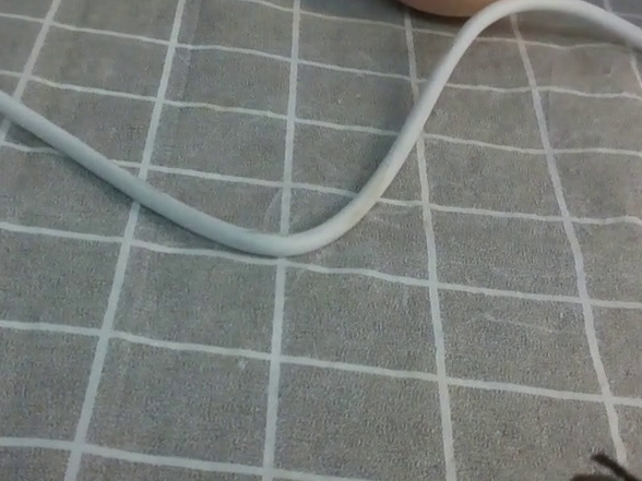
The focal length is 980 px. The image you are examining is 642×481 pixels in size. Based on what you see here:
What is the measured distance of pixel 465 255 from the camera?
1.046ft

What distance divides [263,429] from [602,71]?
0.856 ft

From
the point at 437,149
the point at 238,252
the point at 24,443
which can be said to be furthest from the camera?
the point at 437,149

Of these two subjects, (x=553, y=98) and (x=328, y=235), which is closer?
(x=328, y=235)

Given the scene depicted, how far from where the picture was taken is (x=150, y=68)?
355mm

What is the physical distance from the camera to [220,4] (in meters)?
0.404

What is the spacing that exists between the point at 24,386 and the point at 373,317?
102mm

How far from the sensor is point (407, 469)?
248 millimetres

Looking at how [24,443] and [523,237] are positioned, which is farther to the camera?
[523,237]

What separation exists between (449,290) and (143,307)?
0.313 ft

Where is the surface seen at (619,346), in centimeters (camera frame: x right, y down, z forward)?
(9.0, 3.2, 30.4)

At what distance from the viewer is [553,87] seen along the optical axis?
16.32 inches

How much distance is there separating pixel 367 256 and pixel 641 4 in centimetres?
25.5

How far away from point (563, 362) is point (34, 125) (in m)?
0.177

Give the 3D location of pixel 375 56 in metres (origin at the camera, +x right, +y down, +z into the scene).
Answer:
(0.021, -0.073, 0.398)

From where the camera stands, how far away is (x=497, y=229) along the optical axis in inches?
13.15

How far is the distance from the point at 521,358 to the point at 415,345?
0.106 feet

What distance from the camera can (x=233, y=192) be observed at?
0.313 metres

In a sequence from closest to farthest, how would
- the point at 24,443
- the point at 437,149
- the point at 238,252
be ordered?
the point at 24,443
the point at 238,252
the point at 437,149

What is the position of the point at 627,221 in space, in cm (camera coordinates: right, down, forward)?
(10.7, -0.6, 35.6)

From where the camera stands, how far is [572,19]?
46.1 centimetres

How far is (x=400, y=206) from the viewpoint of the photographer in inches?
13.00
